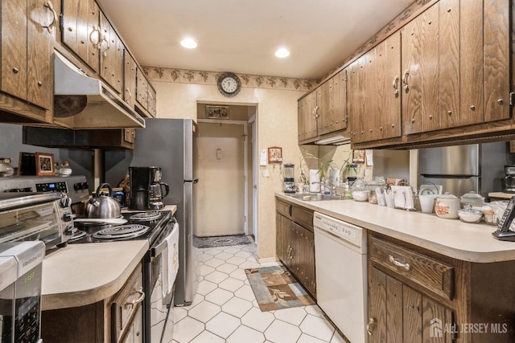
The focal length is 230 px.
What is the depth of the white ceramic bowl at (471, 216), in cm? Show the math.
Edges: (457, 214), (482, 215)
True size ≈ 13.8 cm
Size in the image = √((482 − 457)² + (215 − 214)²) = 25 px
Distance from the camera = focal length × true size ÷ size in the image = 230 × 13.8 ÷ 25 = 127.0 cm
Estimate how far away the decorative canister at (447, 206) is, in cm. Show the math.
Edges: (447, 193), (447, 219)
True size ≈ 15.9 cm
Size in the image = 219 − 193 = 26 px
Distance from the camera = focal length × true size ÷ size in the image = 230 × 15.9 ÷ 26 = 140.7 cm
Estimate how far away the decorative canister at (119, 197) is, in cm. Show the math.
Edges: (119, 187), (121, 207)
True size ≈ 18.1 cm
Size in the image = √((121 − 119)² + (207 − 187)²) = 20 px
Distance from the camera = focal length × true size ÷ size in the image = 230 × 18.1 ÷ 20 = 208.2 cm
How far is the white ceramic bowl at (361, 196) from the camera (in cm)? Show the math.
Edges: (352, 196), (368, 195)
True size ≈ 16.0 cm
Size in the image = √((368 − 352)² + (196 − 195)²) = 16 px
Distance from the camera = focal length × true size ÷ size in the image = 230 × 16.0 ÷ 16 = 230.0 cm
